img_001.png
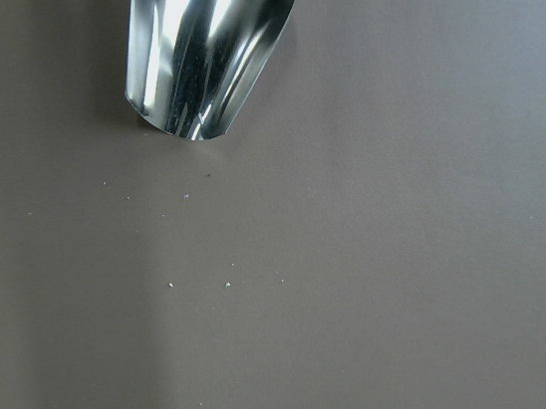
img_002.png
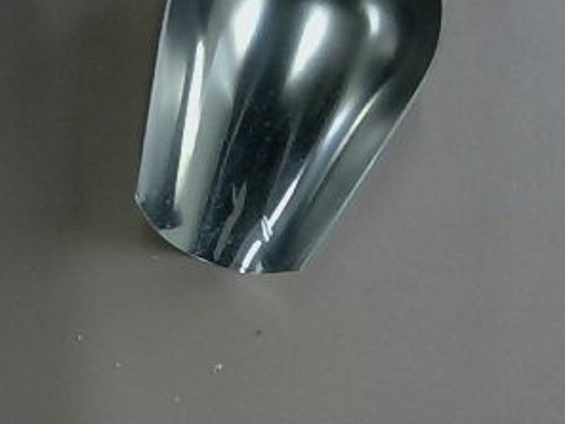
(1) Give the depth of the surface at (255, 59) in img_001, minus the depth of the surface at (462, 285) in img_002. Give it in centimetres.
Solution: -7.3 cm
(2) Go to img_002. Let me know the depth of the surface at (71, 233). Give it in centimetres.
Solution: 34.3 cm
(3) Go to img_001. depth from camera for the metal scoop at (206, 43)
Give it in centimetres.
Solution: 28.5 cm
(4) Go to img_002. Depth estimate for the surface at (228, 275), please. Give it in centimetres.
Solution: 34.9 cm
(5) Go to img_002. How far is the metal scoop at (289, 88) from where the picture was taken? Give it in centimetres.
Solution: 32.7 cm
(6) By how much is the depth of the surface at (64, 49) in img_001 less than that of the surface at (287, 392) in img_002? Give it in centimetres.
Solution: 5.1 cm
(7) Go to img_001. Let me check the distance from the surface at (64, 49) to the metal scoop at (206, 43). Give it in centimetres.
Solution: 9.8 cm
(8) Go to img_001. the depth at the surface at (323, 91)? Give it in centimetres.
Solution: 31.5 cm
